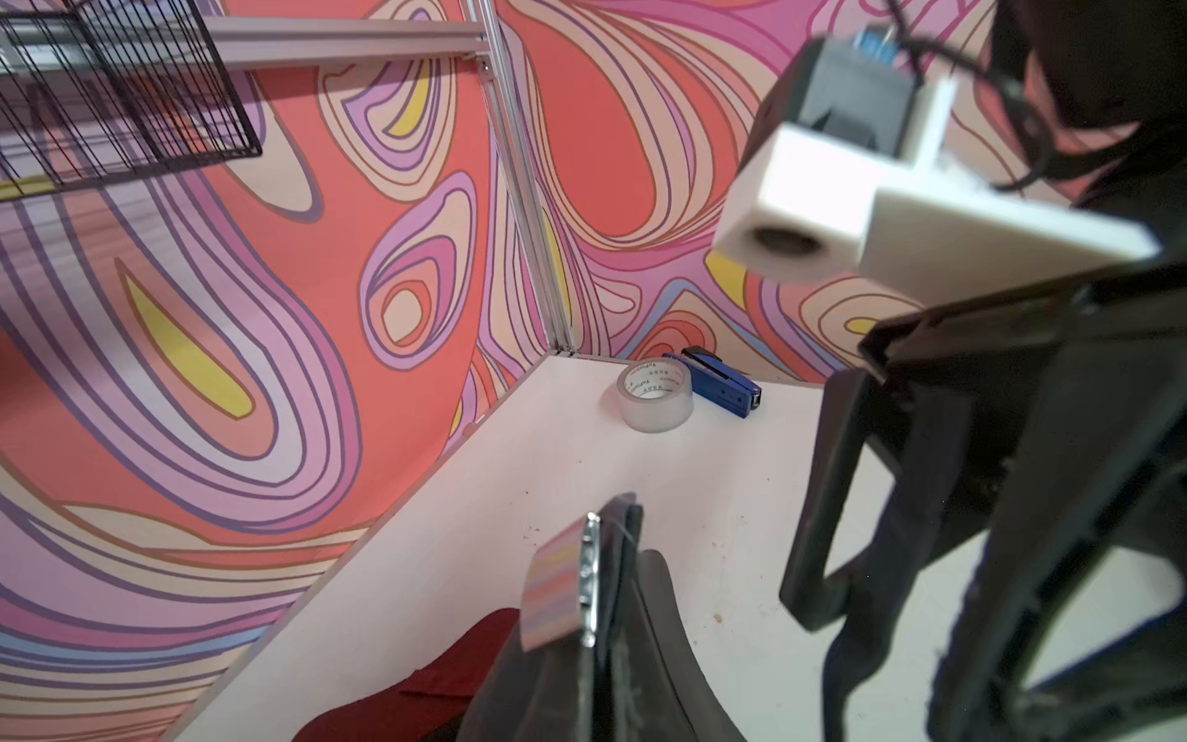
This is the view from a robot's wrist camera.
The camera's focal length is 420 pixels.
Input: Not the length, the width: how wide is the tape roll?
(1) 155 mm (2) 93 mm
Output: 2
